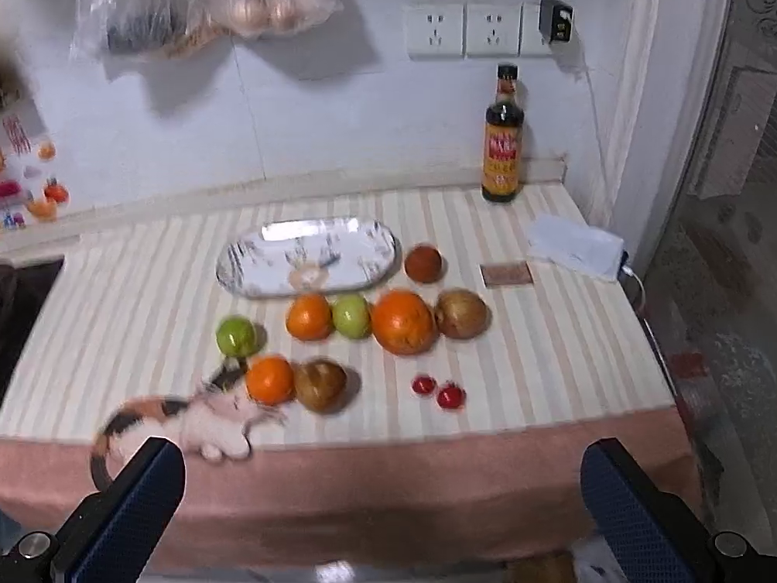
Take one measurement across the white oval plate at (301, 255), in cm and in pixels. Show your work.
Physical span ≈ 29.1 cm
Edge pixels: (217, 264), (399, 250)
Span in the image = sqrt((399 - 217)^2 + (264 - 250)^2) = 183 px
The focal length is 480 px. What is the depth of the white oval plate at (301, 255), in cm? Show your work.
Depth = focal length * physical span / span in the image = 480 * 29.1 / 183 = 76.3 cm
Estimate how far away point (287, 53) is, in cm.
67.2
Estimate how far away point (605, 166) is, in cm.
71.8
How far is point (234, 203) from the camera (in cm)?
87.0
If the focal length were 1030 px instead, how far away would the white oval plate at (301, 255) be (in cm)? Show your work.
Depth = focal length * physical span / span in the image = 1030 * 29.1 / 183 = 163.8 cm
